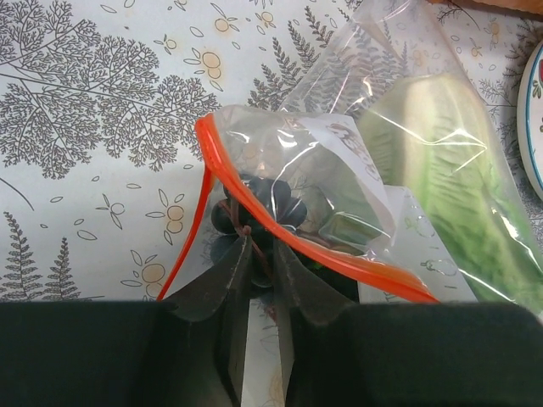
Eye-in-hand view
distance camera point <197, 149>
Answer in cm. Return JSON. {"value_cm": 20.0}
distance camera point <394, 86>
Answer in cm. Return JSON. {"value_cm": 19.2}
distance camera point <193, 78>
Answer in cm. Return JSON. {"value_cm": 19.9}
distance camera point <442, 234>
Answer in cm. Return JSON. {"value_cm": 17.5}
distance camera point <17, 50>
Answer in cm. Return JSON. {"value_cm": 16.2}
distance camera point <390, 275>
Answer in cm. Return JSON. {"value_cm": 9.6}
